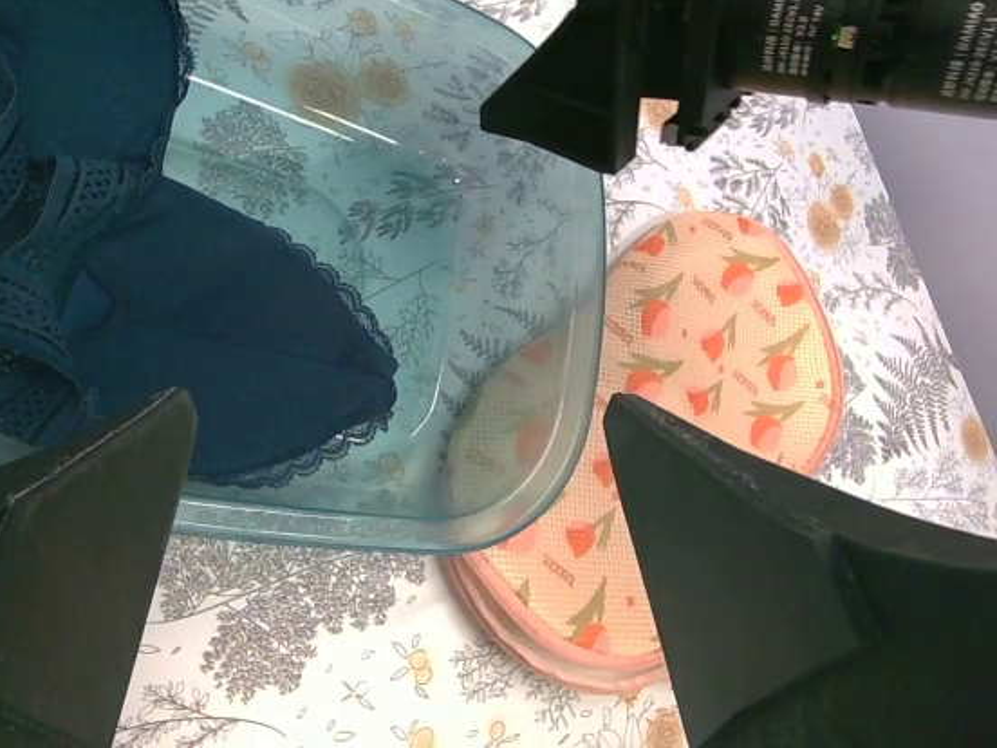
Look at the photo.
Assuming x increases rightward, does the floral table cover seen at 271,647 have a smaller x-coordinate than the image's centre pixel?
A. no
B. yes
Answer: B
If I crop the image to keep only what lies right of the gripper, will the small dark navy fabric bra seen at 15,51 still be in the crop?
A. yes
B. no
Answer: B
